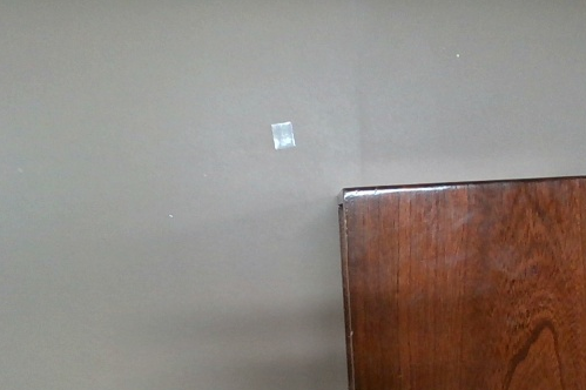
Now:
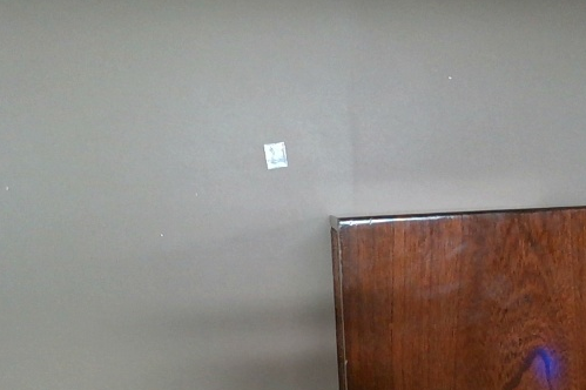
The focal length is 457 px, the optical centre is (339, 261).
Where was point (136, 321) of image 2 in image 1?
[146, 301]
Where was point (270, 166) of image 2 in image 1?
[278, 146]
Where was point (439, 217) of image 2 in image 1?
[445, 187]
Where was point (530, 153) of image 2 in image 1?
[539, 131]
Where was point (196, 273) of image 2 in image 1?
[205, 253]
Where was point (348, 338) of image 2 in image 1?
[353, 309]
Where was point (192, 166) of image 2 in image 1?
[200, 146]
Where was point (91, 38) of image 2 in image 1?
[99, 20]
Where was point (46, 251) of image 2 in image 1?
[58, 233]
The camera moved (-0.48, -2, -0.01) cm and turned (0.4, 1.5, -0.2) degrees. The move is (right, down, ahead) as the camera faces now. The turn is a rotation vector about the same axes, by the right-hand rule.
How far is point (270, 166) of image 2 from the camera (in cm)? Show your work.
In image 1: (278, 146)
Lens distortion: small
With the camera's turn undone = (278, 146) rotated by (-0.4, -1.5, 0.2) degrees = (266, 149)
Shift in y = 149 - 166 = -17 px
Pixels from centre = 149 - 261 = -112 px
Depth = (focal length * move down - pixels from centre * move ahead) / shift = (457 * (-2) - (-112) * (-0.01)) / (-17) = (-914 - 1.12) / (-17) = -915.12 / (-17) = 53.8 cm
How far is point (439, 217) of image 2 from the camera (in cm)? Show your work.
In image 1: (445, 187)
Lens distortion: small
With the camera's turn undone = (445, 187) rotated by (-0.4, -1.5, 0.2) degrees = (433, 191)
Shift in y = 191 - 217 = -26 px
Pixels from centre = 191 - 261 = -70 px
Depth = (focal length * move down - pixels from centre * move ahead) / shift = (457 * (-2) - (-70) * (-0.01)) / (-26) = (-914 - 0.7) / (-26) = -914.7 / (-26) = 35.2 cm
